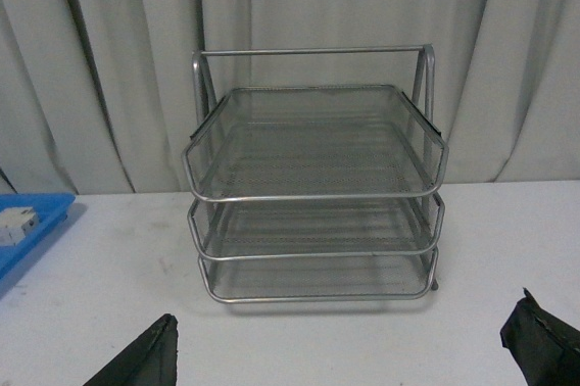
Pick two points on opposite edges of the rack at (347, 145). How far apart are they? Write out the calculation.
Real size ≈ 24.1 cm
Edges: (188, 178), (444, 171)
Size in pixels = √((444 − 188)² + (178 − 171)²) = 256 px
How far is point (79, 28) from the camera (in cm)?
59.2
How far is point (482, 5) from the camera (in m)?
0.571
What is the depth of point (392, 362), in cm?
40.9
